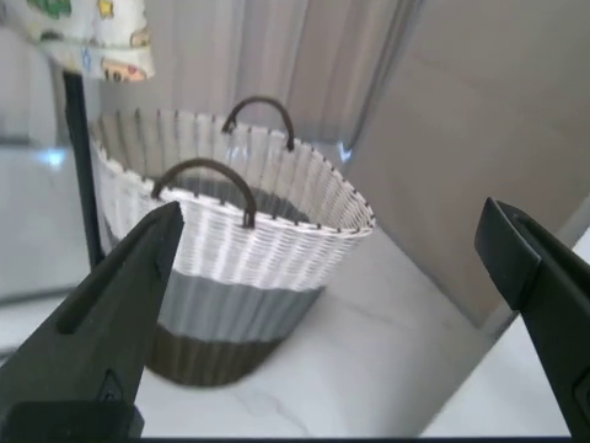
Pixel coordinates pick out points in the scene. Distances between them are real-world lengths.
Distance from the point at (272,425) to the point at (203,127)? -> approx 625 millimetres
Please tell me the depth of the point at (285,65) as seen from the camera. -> Approximately 1579 millimetres.
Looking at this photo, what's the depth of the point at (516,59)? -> Roughly 1033 millimetres from the viewpoint.
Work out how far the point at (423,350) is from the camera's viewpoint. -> Its depth is about 1038 millimetres.
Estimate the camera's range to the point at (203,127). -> That's 842 millimetres.
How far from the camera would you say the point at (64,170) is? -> Estimated at 1343 millimetres.
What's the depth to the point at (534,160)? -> Estimated at 999 millimetres.
